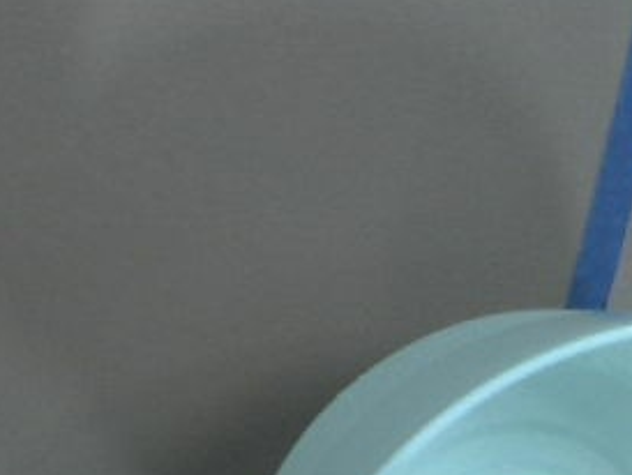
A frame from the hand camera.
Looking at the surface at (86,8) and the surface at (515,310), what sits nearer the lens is the surface at (86,8).
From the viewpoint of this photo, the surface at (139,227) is 185 millimeters away.
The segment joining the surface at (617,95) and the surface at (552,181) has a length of 21 millimeters.
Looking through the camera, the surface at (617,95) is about 215 millimeters away.
